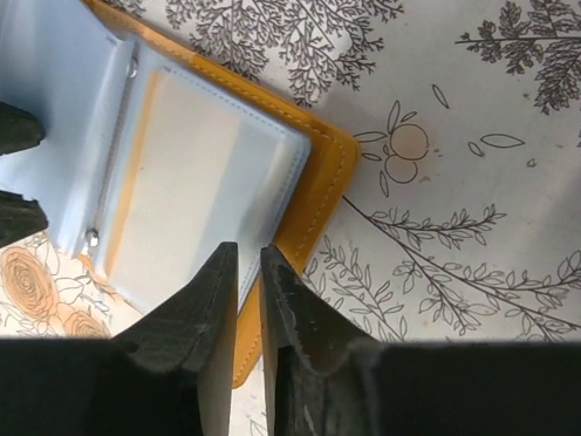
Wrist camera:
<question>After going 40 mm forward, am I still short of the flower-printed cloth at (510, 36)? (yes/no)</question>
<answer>no</answer>
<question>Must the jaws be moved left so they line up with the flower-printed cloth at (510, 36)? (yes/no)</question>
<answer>no</answer>
